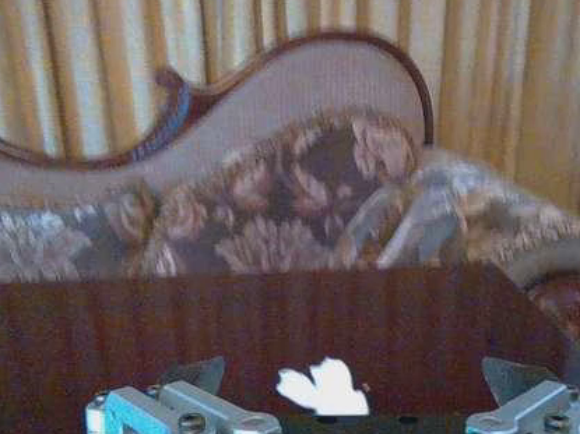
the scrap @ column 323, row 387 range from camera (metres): 0.37
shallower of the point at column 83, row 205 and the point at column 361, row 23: point at column 83, row 205
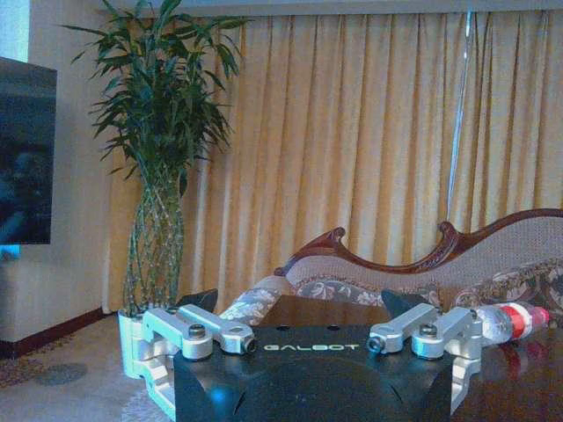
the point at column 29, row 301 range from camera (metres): 2.09
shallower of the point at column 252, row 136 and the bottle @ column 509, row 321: bottle @ column 509, row 321
